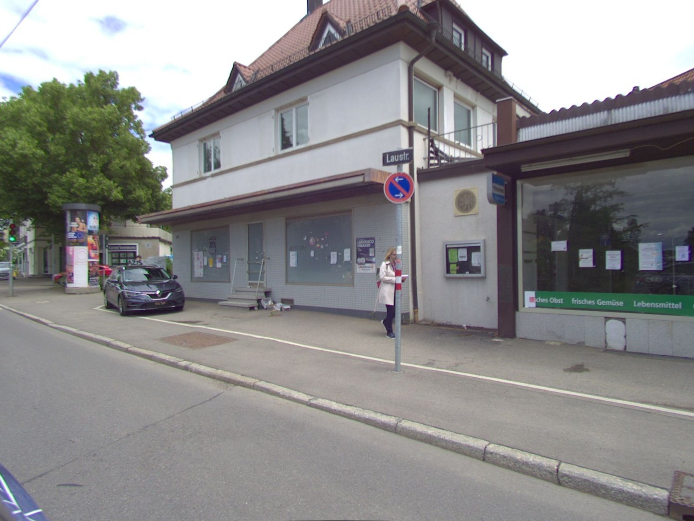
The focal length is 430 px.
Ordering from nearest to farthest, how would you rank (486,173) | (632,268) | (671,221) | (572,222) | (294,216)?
1. (486,173)
2. (572,222)
3. (294,216)
4. (671,221)
5. (632,268)

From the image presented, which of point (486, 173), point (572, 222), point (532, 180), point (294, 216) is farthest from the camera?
point (294, 216)

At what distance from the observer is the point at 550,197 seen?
9458 mm

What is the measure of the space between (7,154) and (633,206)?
80.1 ft

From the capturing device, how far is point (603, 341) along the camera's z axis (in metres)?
7.31

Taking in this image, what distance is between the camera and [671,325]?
6.68 metres

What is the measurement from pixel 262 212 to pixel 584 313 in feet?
29.7

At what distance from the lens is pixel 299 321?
10.4 metres

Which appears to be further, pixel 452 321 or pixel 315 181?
pixel 315 181

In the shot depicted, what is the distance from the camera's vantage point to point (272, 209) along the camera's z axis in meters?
12.9

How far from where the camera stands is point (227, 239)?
570 inches

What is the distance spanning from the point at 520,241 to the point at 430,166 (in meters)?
3.30

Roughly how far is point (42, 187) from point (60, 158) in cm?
164

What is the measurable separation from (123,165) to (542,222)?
67.9ft

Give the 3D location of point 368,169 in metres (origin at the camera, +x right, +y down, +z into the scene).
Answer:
(0.53, -2.15, 10.53)

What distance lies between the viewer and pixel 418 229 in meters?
10.4

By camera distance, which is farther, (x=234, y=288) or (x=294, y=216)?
(x=234, y=288)

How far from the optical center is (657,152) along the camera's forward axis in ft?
22.2

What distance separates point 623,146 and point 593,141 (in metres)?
0.40

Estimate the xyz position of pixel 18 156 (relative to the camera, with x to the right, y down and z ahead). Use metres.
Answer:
(-14.43, -4.41, 18.80)

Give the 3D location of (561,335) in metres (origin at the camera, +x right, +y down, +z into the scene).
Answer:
(3.78, 1.29, 7.71)

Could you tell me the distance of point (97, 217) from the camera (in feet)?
68.9

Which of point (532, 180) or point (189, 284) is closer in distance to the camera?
point (532, 180)
